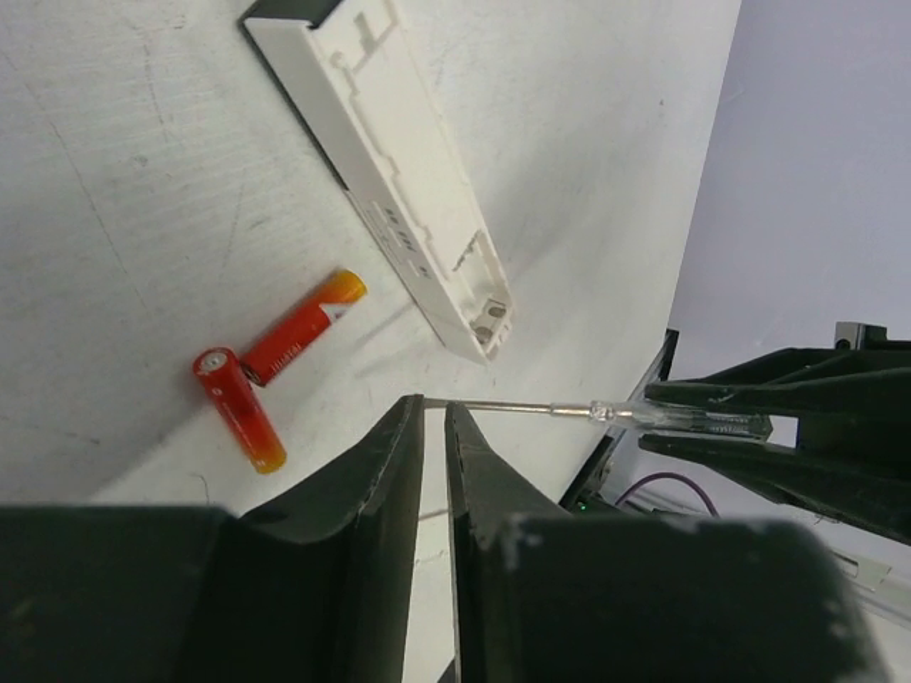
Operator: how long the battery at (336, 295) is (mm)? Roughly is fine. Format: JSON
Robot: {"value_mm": 44}
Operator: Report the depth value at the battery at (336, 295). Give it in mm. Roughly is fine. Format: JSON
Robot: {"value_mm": 166}
